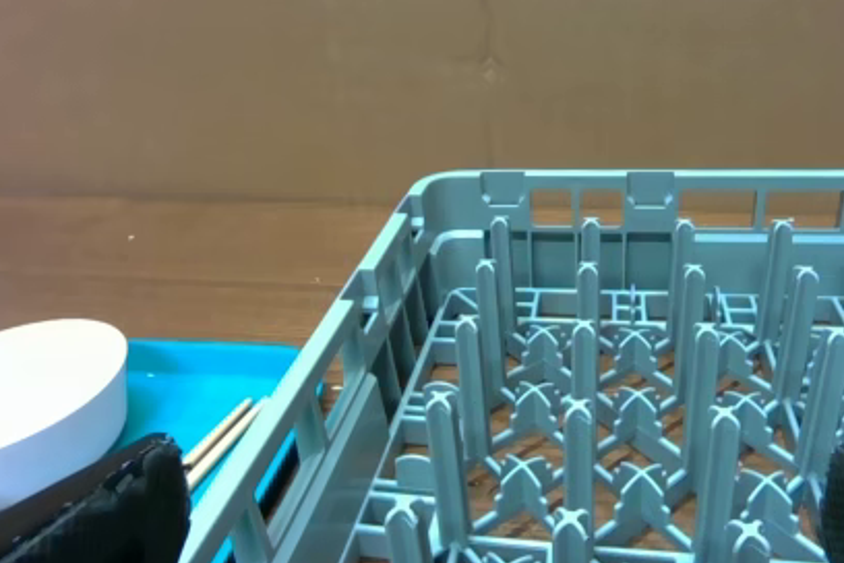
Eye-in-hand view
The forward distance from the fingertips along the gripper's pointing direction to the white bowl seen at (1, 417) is 0.22 m.
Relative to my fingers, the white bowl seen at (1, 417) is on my left.
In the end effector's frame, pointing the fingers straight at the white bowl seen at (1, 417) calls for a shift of 0.28 m left and 0.18 m down.
